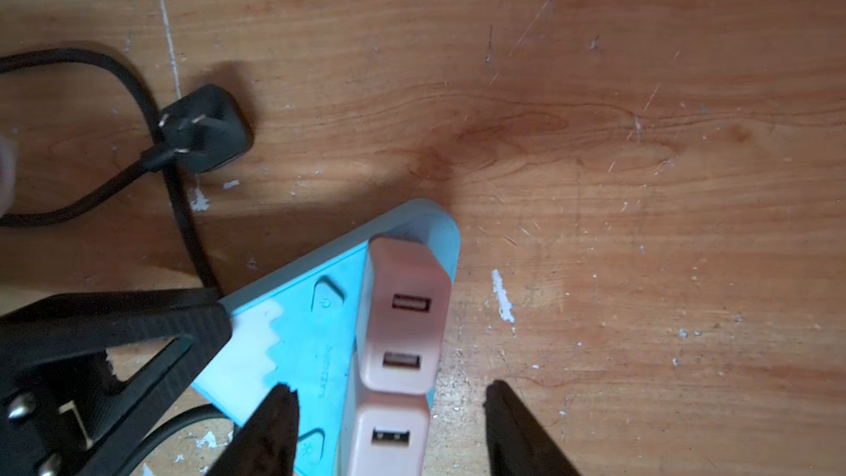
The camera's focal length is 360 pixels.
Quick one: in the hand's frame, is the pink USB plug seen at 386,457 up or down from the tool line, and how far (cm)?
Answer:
down: 3.8 centimeters
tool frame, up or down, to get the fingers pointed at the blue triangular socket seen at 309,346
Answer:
down
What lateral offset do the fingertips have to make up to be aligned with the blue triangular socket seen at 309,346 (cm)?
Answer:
left: 3.6 centimeters
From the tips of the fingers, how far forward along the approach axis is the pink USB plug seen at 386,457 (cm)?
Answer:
around 0.9 centimeters
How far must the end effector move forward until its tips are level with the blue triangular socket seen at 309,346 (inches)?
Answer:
around 2.0 inches
